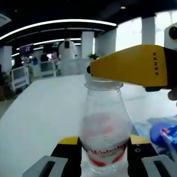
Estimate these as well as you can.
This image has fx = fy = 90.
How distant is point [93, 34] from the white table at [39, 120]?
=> 5851 millimetres
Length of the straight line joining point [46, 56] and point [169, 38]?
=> 2743 millimetres
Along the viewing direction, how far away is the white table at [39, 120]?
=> 272 millimetres
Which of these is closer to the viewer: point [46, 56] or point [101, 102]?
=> point [101, 102]
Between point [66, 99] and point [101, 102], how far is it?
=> 353 millimetres
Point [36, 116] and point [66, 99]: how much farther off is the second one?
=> 118 millimetres
